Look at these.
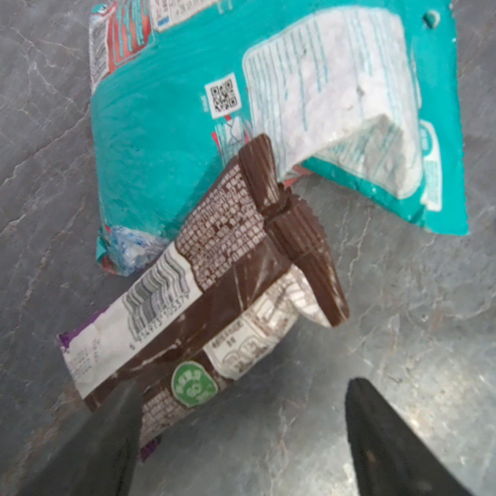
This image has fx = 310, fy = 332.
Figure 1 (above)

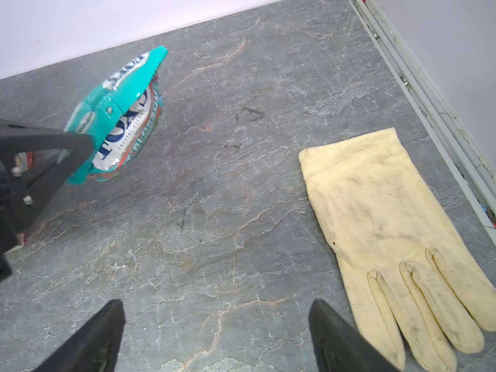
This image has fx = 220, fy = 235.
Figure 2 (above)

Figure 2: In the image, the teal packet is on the left.
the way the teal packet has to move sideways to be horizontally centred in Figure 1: right.
